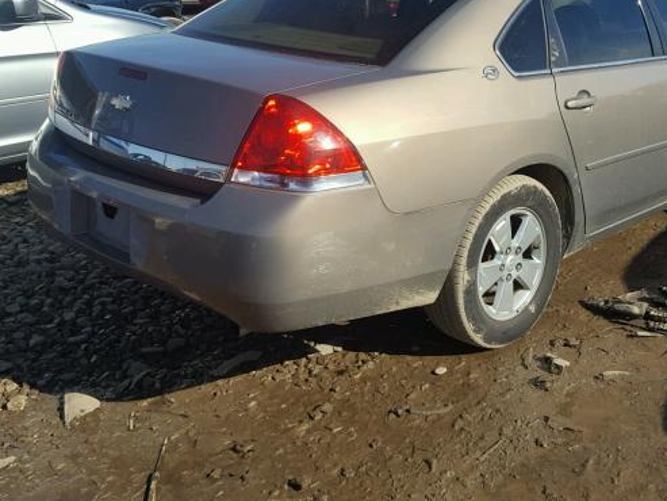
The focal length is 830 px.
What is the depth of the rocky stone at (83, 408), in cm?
305.3
